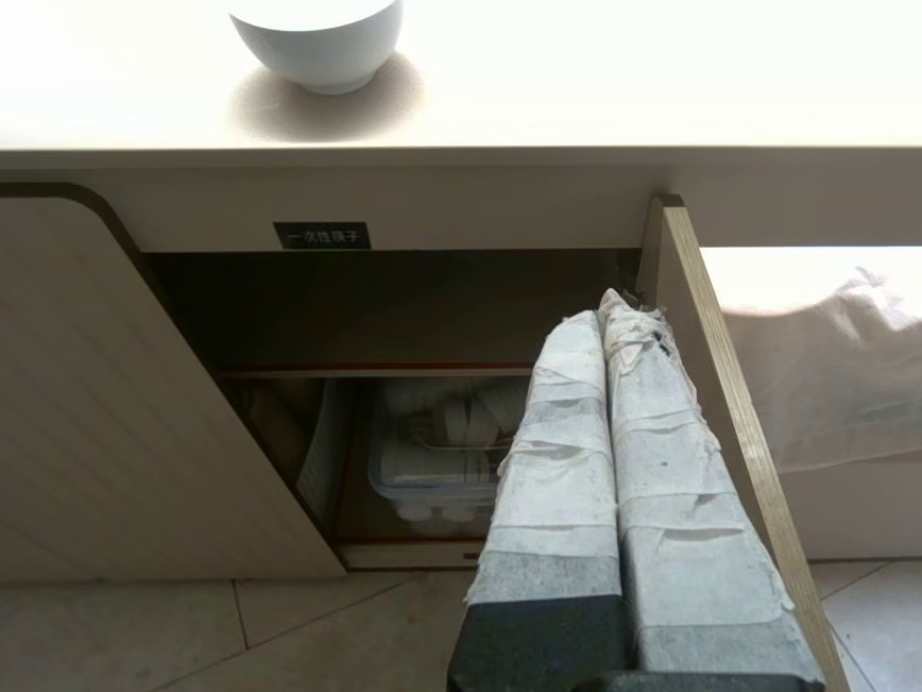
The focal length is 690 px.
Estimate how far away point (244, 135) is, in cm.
43.1
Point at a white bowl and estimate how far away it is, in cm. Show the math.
Position in the image: (343, 27)
Endpoints: (241, 37), (397, 37)
Size in pixels = 397 - 241 = 156 px
True size ≈ 9.3 cm
Distance from the camera = focal length * true size / size in pixels = 690 * 9.3 / 156 = 41.1 cm
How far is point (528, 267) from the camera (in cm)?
94.8
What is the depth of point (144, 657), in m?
1.129
